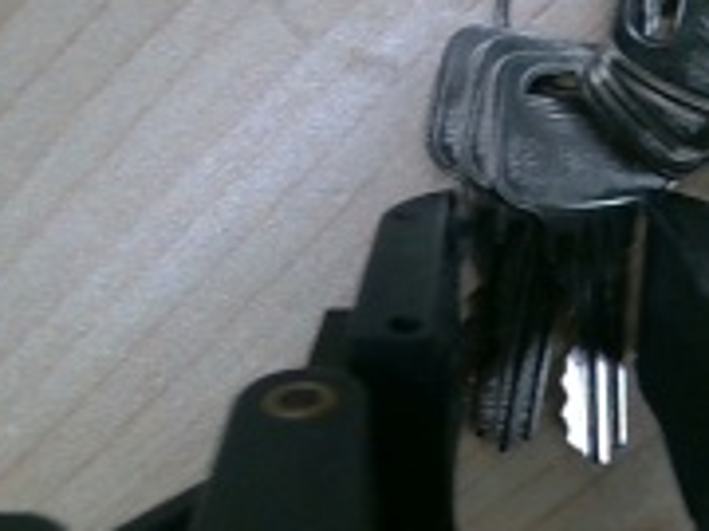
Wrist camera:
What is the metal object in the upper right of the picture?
It is a bunch of metal keys.

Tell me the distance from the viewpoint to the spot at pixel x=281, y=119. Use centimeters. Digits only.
11.1

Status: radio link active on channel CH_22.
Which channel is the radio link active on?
The radio link is active on channel CH_22.

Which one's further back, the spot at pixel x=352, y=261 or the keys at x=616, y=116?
spot at pixel x=352, y=261

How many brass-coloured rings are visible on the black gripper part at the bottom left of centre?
There is one brass-coloured ring.

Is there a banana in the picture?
No, there isn't.

